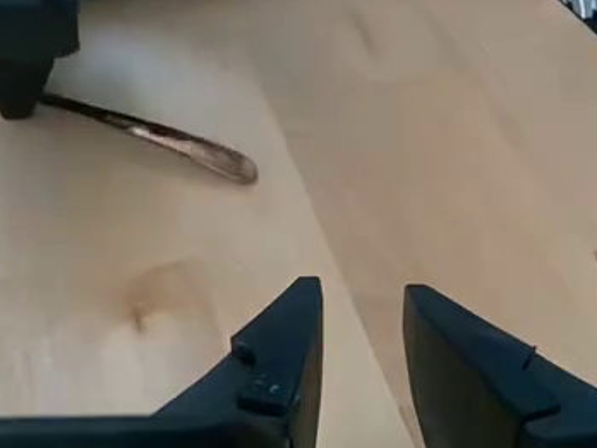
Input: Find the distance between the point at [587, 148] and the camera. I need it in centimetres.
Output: 23.8 centimetres
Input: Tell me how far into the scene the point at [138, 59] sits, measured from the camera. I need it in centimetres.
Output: 27.9 centimetres
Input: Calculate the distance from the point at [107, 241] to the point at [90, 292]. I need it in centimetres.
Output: 2.2 centimetres
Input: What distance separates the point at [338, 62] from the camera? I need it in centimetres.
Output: 27.6 centimetres
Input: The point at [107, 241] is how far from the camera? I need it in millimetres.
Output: 211 millimetres
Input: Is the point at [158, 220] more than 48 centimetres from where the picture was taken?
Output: No
